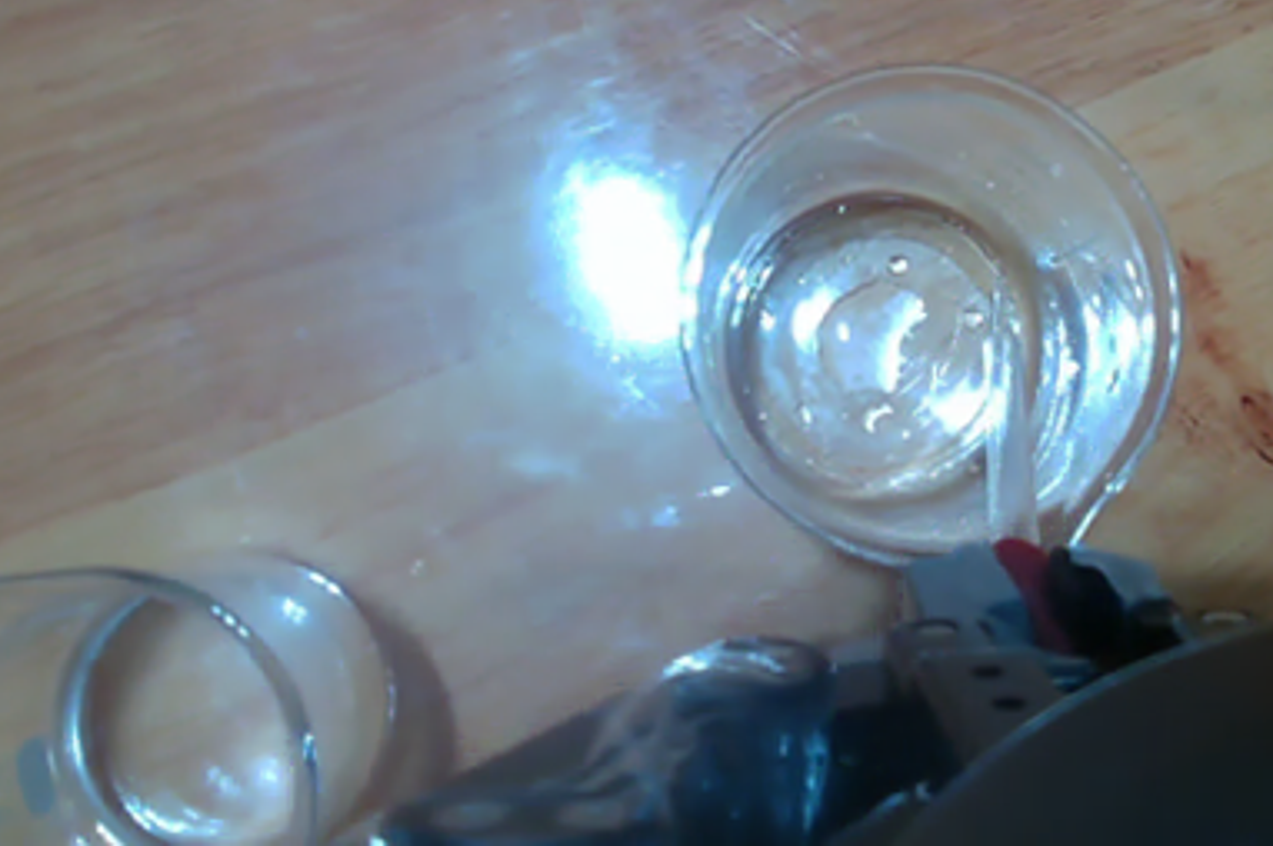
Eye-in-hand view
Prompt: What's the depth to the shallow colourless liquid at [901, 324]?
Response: 0.337m

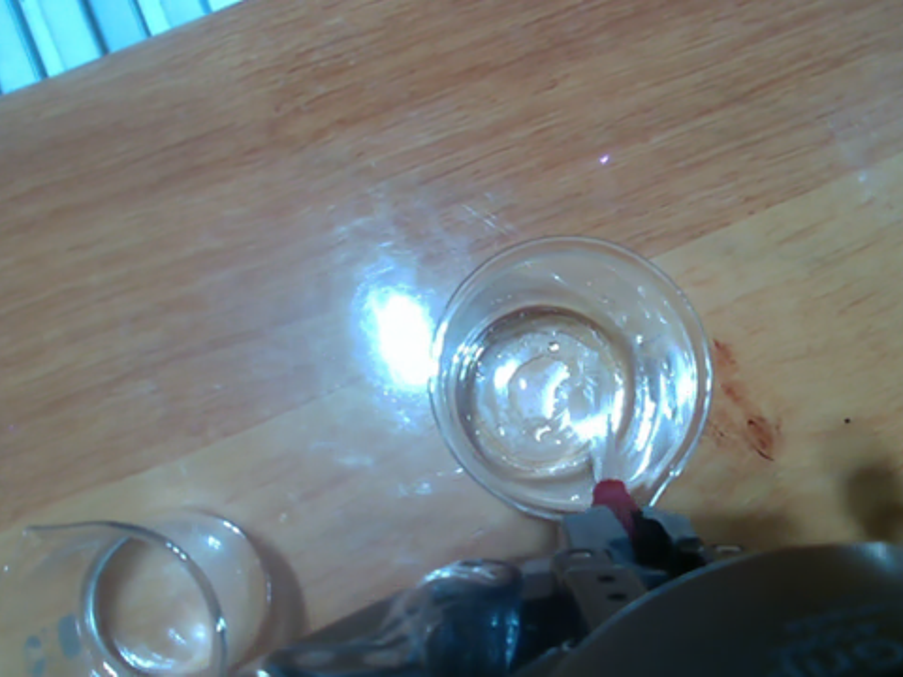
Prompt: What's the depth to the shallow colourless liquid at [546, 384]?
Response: 0.337m

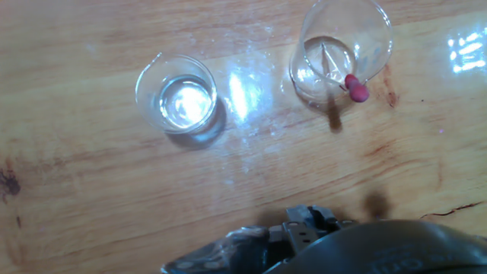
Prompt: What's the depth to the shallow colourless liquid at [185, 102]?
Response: 0.387m

